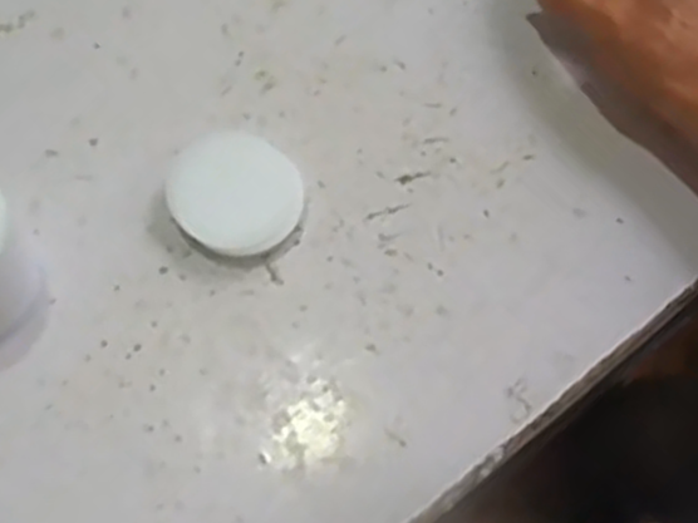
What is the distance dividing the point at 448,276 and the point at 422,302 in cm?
1.9

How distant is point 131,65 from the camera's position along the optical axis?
0.513 m

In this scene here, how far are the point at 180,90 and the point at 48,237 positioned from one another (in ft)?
0.337

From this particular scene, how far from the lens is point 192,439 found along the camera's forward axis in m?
0.442

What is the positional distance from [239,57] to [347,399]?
19.7 centimetres

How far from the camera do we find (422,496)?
42.7 centimetres

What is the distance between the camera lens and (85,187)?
0.486 meters

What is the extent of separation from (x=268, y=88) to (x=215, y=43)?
43 millimetres

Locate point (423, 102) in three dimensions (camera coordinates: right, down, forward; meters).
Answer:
(0.041, -0.087, 0.502)

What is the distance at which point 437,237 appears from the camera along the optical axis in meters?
0.473

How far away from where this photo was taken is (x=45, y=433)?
445 millimetres

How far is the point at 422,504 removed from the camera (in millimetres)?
426

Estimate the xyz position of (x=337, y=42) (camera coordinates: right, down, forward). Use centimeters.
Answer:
(-0.6, -12.4, 51.8)

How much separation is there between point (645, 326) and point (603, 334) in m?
0.022

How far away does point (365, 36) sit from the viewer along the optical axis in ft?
1.701

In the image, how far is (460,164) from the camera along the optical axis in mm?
487

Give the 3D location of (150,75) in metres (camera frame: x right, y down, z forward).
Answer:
(-0.107, -0.102, 0.511)
